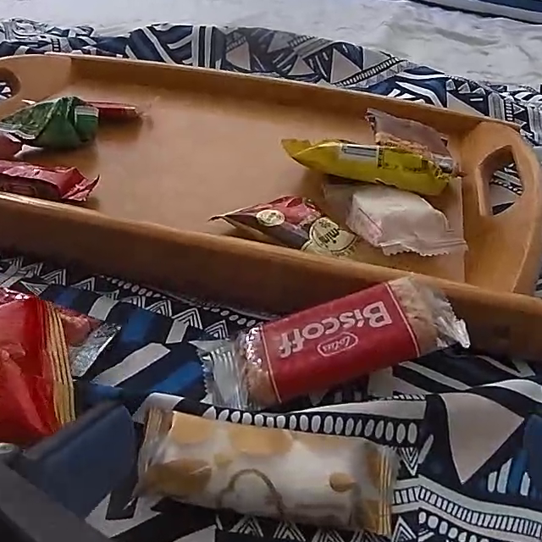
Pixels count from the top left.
Prompt: Suppose the picture is drawn on a screen starting at its top row. Which shows up first, the red Biscoff pack @ (340, 345) or the pale cracker pack @ (268, 476)?
Response: The red Biscoff pack.

Prompt: If you read the image row by row starting at the bottom edge, which of the red Biscoff pack @ (340, 345) or the pale cracker pack @ (268, 476) comes up first?
Response: The pale cracker pack.

